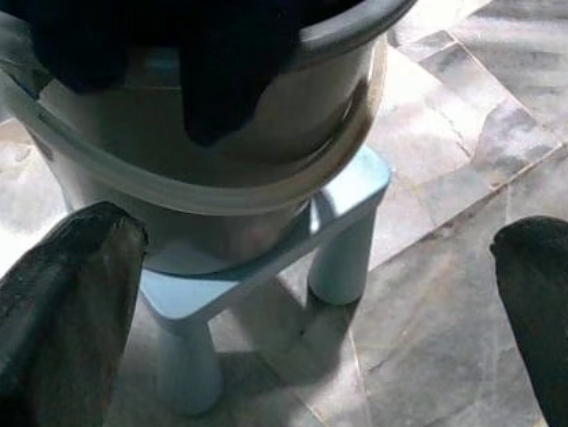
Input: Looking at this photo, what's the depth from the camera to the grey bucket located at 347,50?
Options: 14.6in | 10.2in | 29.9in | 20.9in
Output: 10.2in
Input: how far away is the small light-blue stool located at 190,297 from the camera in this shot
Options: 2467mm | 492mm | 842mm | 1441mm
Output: 492mm
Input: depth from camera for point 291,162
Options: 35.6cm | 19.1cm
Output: 35.6cm
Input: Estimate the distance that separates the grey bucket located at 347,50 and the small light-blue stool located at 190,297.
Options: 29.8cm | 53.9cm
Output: 29.8cm
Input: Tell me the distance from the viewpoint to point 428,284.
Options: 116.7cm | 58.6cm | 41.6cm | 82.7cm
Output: 82.7cm
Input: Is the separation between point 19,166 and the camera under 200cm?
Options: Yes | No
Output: Yes
